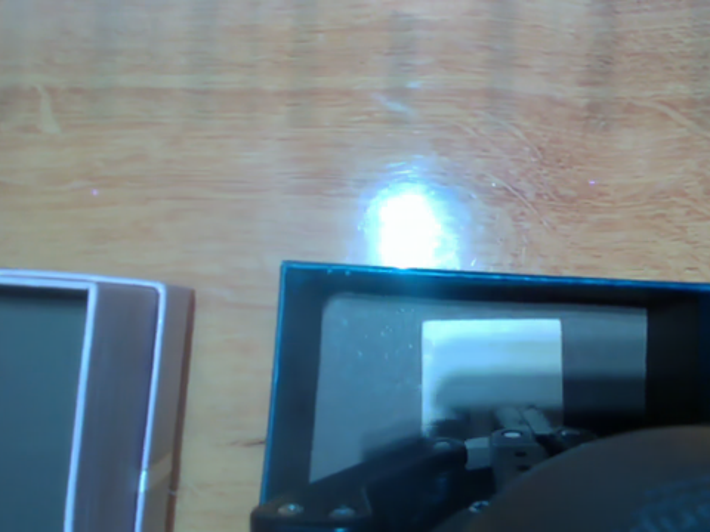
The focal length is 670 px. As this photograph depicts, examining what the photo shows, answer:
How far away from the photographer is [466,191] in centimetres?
29.8

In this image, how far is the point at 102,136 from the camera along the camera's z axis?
1.044 feet

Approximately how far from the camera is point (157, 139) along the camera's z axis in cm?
31.5

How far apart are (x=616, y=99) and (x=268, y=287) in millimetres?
177

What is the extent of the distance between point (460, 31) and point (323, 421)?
18.6 centimetres

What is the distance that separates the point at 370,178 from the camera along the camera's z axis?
30.3cm

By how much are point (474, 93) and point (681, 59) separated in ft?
0.306

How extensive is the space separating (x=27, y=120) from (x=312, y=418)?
19.1 cm

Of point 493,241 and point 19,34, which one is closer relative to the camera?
point 493,241

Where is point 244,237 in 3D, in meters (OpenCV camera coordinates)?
(-0.050, -0.013, 0.308)

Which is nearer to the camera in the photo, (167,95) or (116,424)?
(116,424)

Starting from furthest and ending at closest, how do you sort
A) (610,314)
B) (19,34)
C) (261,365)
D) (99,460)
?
(19,34) > (261,365) > (610,314) > (99,460)

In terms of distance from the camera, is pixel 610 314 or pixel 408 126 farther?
pixel 408 126

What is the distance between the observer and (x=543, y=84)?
0.298m

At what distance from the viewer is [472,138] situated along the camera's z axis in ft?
0.982

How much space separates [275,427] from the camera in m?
0.230

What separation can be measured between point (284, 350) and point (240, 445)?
88mm

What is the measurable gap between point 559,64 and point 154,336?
0.210 meters

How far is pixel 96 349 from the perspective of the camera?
0.765 feet

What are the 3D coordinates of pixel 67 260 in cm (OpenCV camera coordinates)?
(-13.0, -0.2, 31.6)

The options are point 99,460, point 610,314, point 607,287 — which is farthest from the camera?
point 610,314

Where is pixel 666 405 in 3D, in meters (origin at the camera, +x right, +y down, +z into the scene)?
(0.120, 0.054, 0.251)

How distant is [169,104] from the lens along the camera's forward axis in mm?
316
